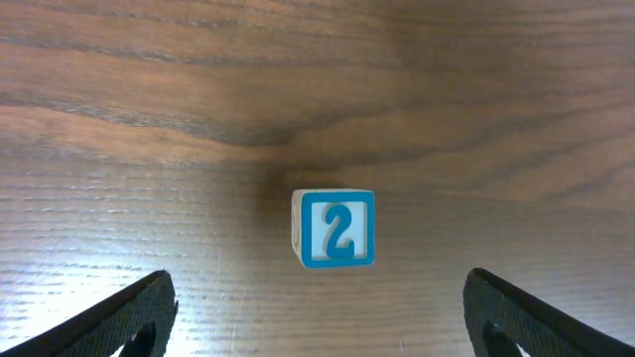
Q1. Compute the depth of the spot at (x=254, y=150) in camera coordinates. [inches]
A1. approximately 5.9 inches

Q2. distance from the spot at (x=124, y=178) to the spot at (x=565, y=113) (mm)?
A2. approximately 233 millimetres

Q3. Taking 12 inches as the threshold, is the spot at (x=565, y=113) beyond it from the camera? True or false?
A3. false

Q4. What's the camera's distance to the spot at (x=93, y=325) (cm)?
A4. approximately 6.5 centimetres

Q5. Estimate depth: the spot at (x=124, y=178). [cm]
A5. approximately 14.0 centimetres

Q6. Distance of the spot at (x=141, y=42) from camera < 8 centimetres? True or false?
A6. false

